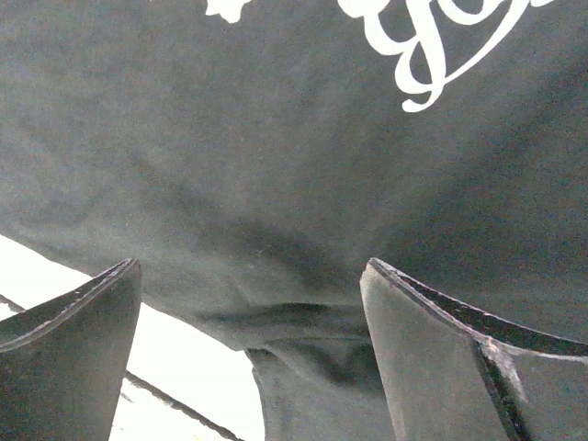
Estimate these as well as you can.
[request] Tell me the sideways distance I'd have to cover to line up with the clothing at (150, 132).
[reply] Left by 0.045 metres.
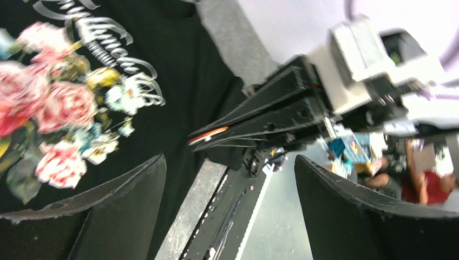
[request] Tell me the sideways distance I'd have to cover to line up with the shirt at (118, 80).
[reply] Left by 0.171 metres.
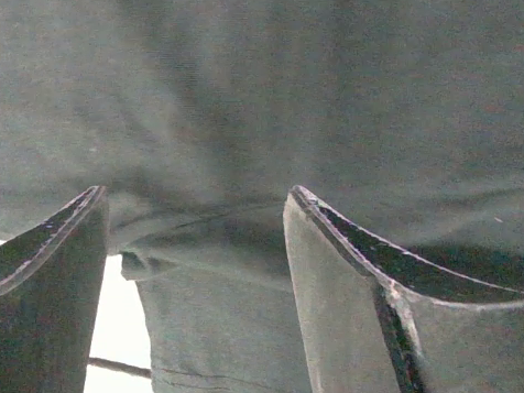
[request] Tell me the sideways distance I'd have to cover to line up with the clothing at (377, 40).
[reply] Right by 0.060 metres.
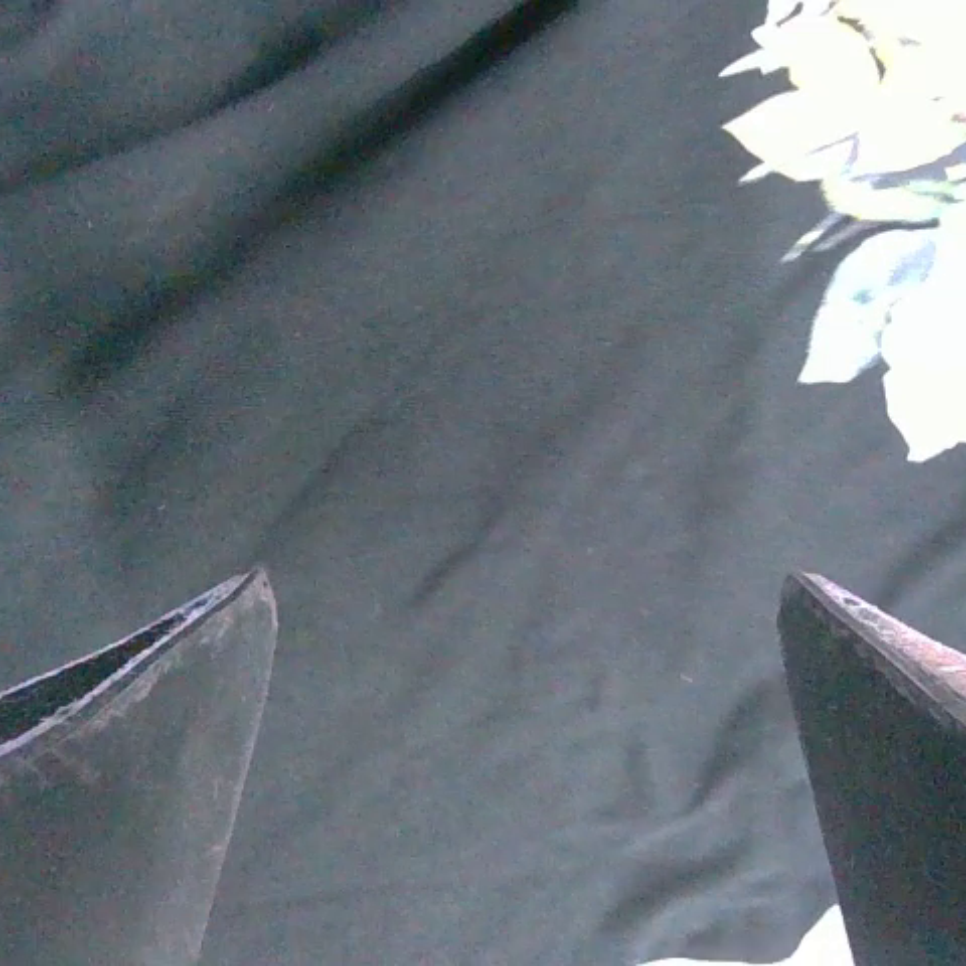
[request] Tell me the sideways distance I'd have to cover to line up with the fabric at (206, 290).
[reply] Left by 0.061 metres.
